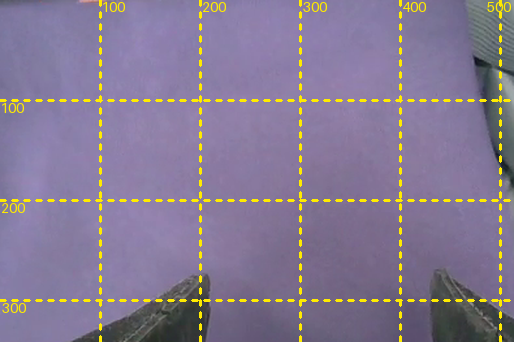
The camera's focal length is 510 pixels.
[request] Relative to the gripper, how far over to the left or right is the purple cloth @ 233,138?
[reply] Left: 3.3 cm
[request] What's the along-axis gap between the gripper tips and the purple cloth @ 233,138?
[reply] 6.8 cm
